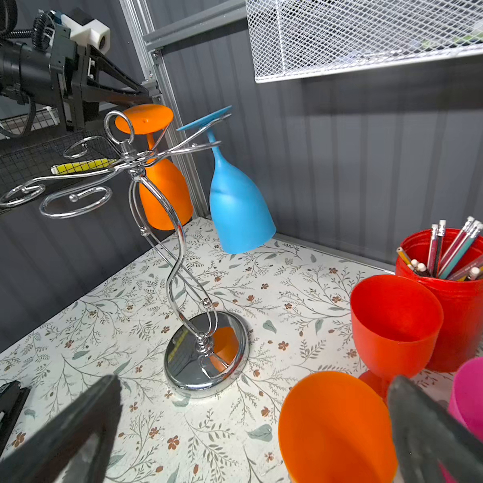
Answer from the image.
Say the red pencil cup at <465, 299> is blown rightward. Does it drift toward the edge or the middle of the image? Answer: the edge
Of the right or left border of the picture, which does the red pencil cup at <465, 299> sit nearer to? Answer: right
